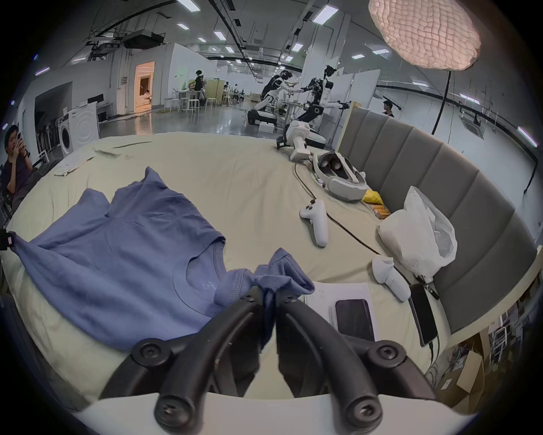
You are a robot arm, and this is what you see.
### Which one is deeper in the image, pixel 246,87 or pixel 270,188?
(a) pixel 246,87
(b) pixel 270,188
(a)

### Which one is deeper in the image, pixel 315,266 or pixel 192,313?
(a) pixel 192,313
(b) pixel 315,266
(b)

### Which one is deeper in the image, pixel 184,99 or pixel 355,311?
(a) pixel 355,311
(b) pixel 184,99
(b)

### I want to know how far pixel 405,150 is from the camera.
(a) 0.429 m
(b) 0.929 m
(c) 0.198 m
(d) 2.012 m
(a)

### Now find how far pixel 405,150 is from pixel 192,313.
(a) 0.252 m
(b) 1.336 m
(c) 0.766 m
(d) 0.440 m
(c)

